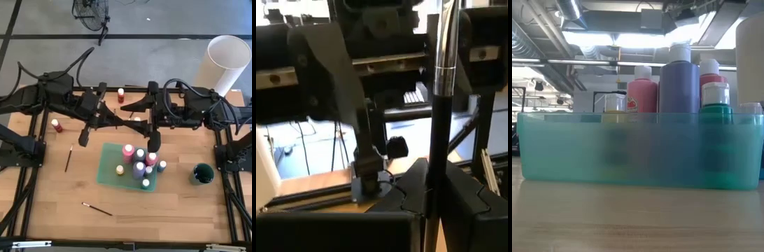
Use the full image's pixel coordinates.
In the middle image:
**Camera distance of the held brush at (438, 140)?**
8.1 cm

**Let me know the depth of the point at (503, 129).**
253.7 cm

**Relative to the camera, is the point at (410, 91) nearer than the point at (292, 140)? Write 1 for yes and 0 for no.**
1

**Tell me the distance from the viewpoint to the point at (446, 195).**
7.8 cm

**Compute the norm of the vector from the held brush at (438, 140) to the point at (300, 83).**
9.4 cm

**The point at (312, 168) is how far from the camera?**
224.5 cm

